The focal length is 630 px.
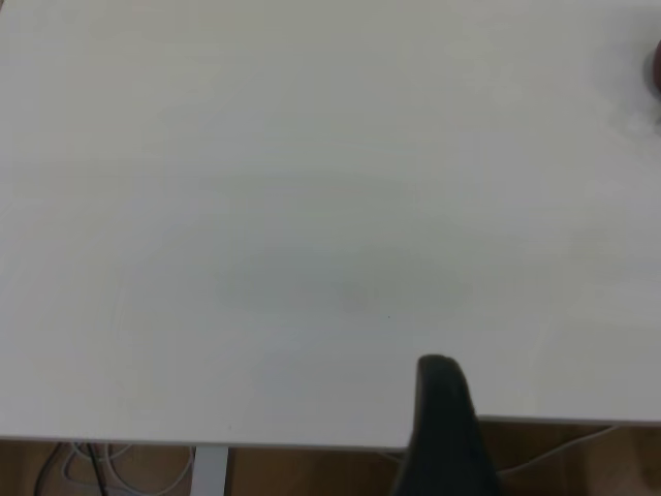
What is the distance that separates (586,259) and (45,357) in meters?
0.421

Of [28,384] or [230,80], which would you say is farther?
[230,80]

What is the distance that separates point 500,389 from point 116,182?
350 millimetres

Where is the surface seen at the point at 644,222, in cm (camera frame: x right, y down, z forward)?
(25.0, -2.7, 52.1)

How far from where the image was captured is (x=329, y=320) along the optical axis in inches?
19.08

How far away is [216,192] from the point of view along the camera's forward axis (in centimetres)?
53.0

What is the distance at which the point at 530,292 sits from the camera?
49.5 cm

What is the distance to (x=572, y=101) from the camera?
1.869 feet

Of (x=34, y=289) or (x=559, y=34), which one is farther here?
(x=559, y=34)

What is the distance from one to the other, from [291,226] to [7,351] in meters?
0.232

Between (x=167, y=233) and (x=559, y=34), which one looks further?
(x=559, y=34)

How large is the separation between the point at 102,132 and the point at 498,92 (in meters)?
0.351

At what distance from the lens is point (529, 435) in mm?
1432

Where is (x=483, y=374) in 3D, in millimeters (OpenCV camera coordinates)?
(108, 88, 469)

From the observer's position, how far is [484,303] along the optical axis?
0.491m

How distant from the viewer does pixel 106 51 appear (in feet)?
1.938

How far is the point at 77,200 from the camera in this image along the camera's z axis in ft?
1.726

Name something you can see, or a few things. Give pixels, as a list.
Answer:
- red cup [657, 72]
